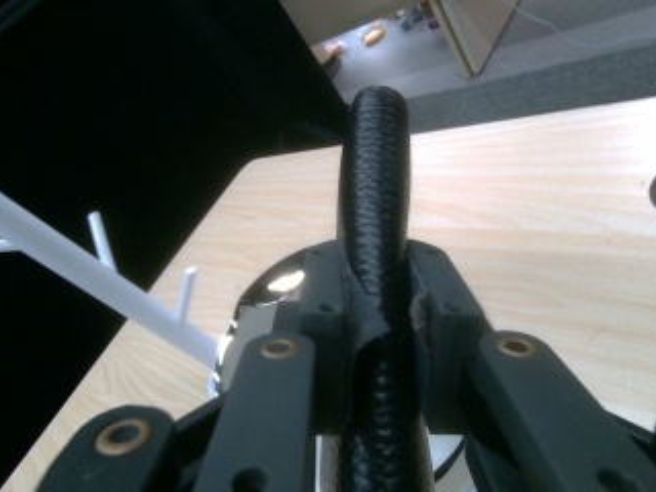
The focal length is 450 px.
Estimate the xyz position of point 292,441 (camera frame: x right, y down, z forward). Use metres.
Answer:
(-0.004, 0.024, 0.054)

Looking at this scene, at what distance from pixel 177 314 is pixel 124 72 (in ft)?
2.114

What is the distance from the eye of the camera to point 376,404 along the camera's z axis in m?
0.086

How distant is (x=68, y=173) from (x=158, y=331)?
1.852 ft

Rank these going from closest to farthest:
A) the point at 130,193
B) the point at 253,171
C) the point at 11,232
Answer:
the point at 11,232 → the point at 253,171 → the point at 130,193

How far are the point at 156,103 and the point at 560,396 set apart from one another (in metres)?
0.907

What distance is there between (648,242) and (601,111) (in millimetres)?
134

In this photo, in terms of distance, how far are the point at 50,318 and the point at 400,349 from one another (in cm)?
81.0

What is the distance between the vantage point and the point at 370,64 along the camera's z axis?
2301 mm

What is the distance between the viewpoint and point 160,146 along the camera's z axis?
85.8cm

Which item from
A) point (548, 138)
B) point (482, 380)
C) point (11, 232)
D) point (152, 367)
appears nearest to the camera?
point (482, 380)

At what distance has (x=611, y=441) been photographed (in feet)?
0.175

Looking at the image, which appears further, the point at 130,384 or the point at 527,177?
the point at 130,384

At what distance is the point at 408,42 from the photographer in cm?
220.6

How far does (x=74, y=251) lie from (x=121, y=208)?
0.594m

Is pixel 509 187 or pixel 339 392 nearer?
pixel 339 392

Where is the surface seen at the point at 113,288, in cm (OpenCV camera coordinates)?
(-14.0, 2.7, 29.0)

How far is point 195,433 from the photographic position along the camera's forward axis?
6.6 cm

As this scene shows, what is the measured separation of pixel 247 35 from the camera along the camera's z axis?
0.947 metres

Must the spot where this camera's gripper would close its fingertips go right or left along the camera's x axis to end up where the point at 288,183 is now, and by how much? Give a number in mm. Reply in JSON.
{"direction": "left", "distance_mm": 56}

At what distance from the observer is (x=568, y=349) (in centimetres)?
24.0

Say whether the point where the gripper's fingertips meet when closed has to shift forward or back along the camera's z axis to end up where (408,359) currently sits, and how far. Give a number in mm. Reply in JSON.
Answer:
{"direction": "back", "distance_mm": 22}

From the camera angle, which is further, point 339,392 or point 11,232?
point 11,232

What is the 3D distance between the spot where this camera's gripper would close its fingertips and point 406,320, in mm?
22

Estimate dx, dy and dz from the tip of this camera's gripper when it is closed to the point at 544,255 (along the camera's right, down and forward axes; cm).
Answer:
(13.0, -0.1, 17.3)

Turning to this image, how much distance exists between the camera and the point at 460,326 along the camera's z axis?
0.078 m

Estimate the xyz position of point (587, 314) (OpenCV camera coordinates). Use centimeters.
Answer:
(14.4, 3.8, 24.7)
